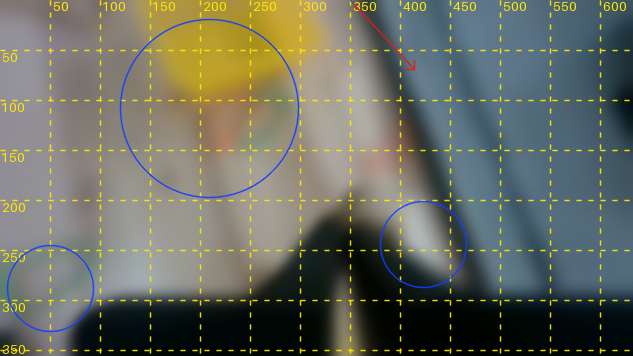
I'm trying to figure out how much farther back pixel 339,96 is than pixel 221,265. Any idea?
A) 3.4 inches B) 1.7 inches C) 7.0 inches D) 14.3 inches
A
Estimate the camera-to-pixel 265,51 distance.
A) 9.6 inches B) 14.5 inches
B
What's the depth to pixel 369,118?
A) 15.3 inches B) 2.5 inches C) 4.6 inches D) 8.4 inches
A
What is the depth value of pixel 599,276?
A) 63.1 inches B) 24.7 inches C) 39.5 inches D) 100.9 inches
A
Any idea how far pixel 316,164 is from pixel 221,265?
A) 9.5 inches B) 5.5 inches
B
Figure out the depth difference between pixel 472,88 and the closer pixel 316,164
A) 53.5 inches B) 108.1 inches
A
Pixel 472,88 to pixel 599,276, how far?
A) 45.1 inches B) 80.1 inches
A
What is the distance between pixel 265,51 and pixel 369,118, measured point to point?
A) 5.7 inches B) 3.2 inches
A
